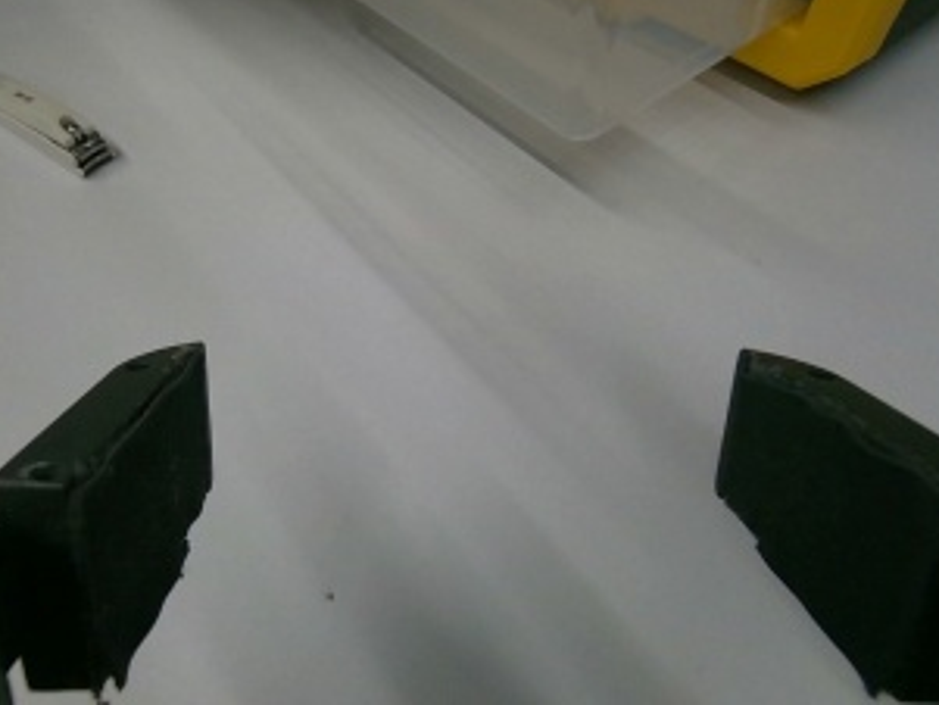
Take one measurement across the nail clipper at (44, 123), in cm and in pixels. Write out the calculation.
Physical span ~ 1.7 cm
Edge pixels: (31, 145), (58, 103)
Span in pixels = sqrt((58 - 31)**2 + (145 - 103)**2) = 50 px
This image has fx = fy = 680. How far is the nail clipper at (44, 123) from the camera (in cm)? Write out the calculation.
Distance from the camera = focal length * physical span / span in pixels = 680 * 1.7 / 50 = 23.1 cm
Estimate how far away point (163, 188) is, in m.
0.21
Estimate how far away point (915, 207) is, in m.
0.18
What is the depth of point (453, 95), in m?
0.23
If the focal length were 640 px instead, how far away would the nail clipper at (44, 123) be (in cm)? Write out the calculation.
Distance from the camera = focal length * physical span / span in pixels = 640 * 1.7 / 50 = 21.8 cm
